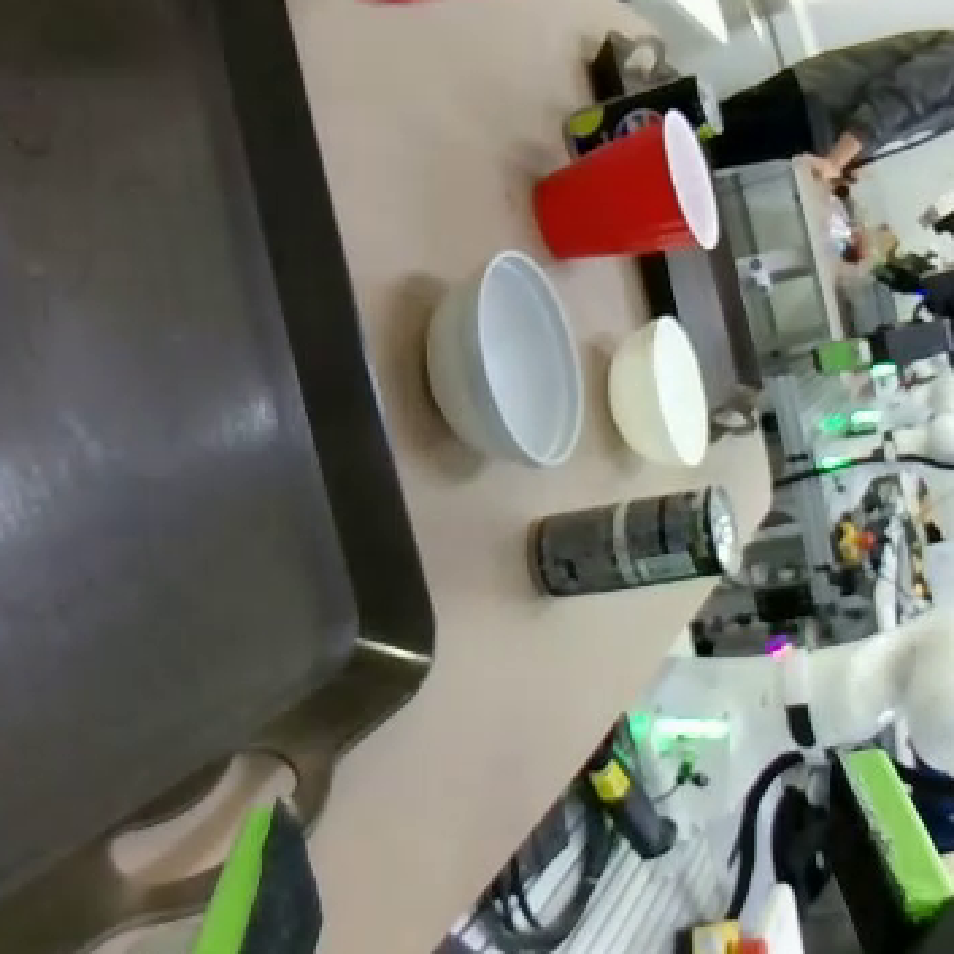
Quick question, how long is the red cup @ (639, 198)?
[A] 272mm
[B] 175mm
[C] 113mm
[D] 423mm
[C]
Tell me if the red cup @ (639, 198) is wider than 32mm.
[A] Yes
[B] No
[A]
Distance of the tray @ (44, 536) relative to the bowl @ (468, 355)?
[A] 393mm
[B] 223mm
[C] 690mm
[B]
